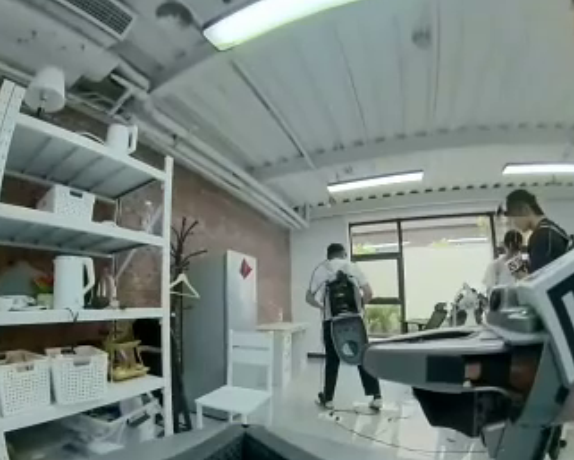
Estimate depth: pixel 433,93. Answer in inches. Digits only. 95.5
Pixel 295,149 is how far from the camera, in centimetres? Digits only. 338.3
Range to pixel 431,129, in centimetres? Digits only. 295.1
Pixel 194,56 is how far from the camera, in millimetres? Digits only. 1841
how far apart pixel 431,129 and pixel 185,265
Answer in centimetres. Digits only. 291.9
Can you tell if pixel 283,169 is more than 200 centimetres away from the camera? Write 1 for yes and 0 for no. 1
